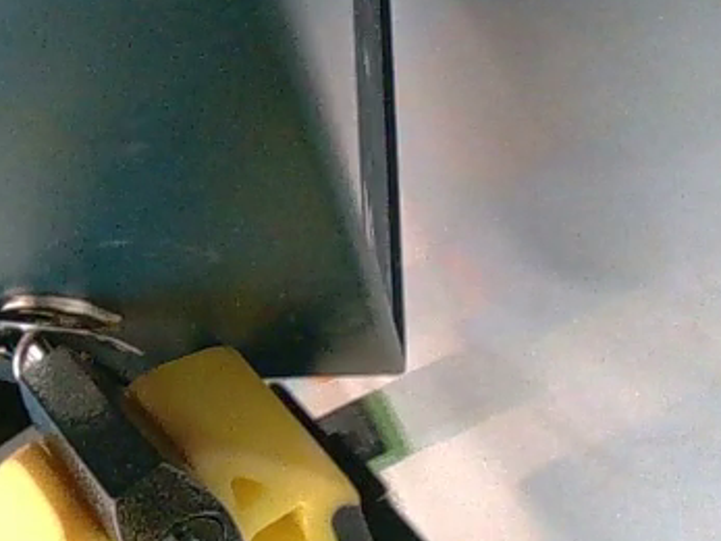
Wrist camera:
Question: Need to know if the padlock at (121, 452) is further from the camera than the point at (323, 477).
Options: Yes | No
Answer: No

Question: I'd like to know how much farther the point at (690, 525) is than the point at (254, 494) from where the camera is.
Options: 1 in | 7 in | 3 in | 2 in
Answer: 3 in

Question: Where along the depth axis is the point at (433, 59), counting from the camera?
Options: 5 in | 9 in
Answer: 9 in

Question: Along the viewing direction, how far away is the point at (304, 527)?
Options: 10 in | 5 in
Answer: 5 in

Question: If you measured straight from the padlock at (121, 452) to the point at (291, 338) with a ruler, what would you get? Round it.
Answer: 2 in.

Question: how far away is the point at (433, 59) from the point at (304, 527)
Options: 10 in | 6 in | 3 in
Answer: 6 in

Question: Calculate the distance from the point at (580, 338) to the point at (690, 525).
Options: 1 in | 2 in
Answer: 2 in

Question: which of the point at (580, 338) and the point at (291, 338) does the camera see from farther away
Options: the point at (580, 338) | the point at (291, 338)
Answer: the point at (580, 338)

